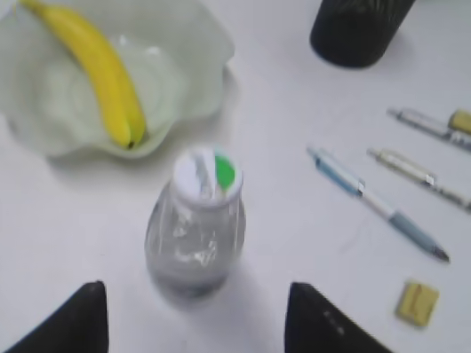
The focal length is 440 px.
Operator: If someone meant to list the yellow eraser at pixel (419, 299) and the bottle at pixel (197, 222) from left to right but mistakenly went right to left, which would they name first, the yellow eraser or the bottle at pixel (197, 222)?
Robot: the yellow eraser
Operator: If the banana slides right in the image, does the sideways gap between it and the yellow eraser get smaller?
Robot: yes
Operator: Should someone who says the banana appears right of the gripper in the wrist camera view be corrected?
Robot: yes
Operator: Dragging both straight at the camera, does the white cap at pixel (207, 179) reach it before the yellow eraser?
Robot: yes
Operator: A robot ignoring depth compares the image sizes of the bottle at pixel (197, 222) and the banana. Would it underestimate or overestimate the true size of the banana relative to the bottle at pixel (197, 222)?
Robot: underestimate
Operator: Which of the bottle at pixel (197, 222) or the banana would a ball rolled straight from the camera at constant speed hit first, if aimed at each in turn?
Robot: the bottle
